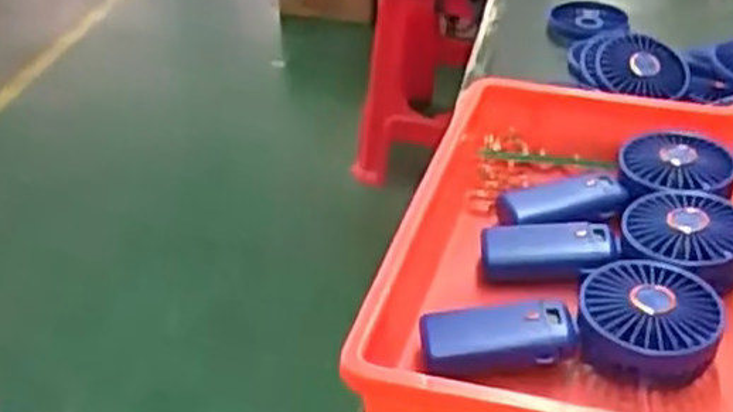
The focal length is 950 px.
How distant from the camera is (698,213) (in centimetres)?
64.5

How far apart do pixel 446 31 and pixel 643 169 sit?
1269mm

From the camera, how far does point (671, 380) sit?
22.49 inches

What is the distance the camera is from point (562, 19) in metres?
1.05

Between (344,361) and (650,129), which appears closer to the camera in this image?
(344,361)

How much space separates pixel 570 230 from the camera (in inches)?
26.17

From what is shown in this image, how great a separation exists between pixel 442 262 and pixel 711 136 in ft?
0.79

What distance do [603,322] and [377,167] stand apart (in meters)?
1.71

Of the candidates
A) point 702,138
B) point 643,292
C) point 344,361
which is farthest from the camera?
point 702,138

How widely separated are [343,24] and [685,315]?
94.32 inches

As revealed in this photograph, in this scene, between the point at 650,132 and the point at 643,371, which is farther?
the point at 650,132

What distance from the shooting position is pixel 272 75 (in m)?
2.89

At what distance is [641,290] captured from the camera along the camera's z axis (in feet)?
1.91

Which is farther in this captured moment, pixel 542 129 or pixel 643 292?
pixel 542 129

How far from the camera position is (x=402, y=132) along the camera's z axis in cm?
209.1

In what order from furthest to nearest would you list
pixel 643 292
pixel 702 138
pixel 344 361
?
pixel 702 138
pixel 643 292
pixel 344 361

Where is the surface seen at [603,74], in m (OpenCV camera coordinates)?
(0.231, -0.128, 0.915)

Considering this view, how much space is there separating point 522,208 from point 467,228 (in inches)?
2.24

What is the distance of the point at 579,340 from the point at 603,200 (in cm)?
15.8

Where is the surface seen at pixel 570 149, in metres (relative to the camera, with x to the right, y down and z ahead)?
(0.170, -0.047, 0.780)

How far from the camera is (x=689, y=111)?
0.75 meters

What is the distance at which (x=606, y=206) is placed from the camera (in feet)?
2.27

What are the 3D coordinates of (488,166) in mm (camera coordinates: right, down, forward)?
(100, -32, 767)
